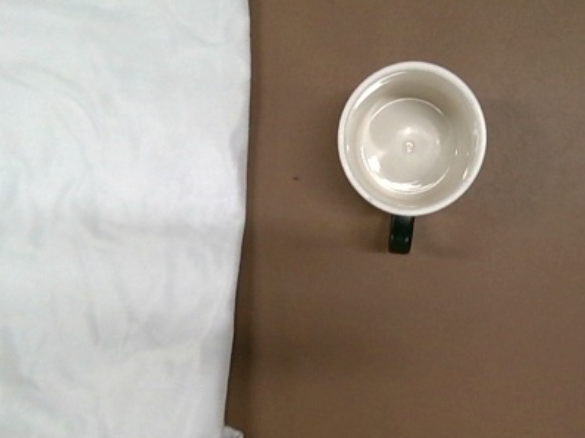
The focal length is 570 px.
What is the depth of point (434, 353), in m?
0.475
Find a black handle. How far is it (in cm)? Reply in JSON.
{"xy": [403, 224], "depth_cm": 41.5}
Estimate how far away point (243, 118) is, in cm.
44.3
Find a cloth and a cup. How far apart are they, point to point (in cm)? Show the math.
Cloth: at (72, 80), depth ≈ 44.3 cm
Cup: at (413, 125), depth ≈ 43.3 cm
Offset in the image plane ≈ 27.0 cm
Depth offset = 44.3 − 43.3 = 1.0 cm
Distance = √(offset in the image plane² + depth offset²) = √(27.0² + 1.0²) = 27.0 cm
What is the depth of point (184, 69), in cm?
43.7
